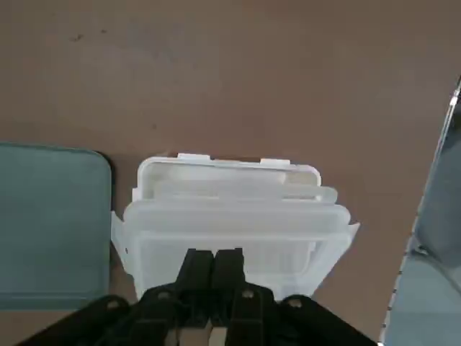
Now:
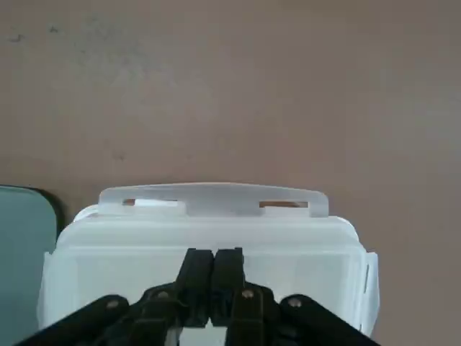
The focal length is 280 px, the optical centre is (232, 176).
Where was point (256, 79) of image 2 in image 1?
[254, 69]
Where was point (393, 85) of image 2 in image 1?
[355, 73]
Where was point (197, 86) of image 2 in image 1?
[210, 74]
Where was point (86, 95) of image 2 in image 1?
[128, 81]
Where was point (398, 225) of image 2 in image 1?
[356, 178]
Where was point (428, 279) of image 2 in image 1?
[377, 217]
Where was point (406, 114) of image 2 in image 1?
[364, 95]
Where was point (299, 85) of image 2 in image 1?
[285, 73]
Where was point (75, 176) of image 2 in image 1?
[121, 142]
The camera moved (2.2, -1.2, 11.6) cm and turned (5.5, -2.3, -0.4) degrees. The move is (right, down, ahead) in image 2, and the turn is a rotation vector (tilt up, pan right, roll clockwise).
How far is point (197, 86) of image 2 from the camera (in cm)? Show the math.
Match in image 1: (210, 74)
Lens distortion: small
Without the rotation = (210, 74) rotated by (-5.5, 2.3, 0.4) degrees = (222, 104)
Disparity in x = 222 - 197 = 25 px
Pixels from centre = 222 - 232 = -10 px
Depth = (focal length × move right - pixels from centre × move ahead) / disparity = (280 × 2.2 - (-10) × 11.6) / 25 = (616 - (-116)) / 25 = 732 / 25 = 29.3 cm
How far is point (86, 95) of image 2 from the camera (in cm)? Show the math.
Match in image 1: (128, 81)
Lens distortion: small
Without the rotation = (128, 81) rotated by (-5.5, 2.3, 0.4) degrees = (144, 111)
Disparity in x = 144 - 86 = 58 px
Pixels from centre = 144 - 232 = -88 px
Depth = (focal length × move right - pixels from centre × move ahead) / disparity = (280 × 2.2 - (-88) × 11.6) / 58 = (616 - (-1020.8)) / 58 = 1636.8 / 58 = 28.2 cm
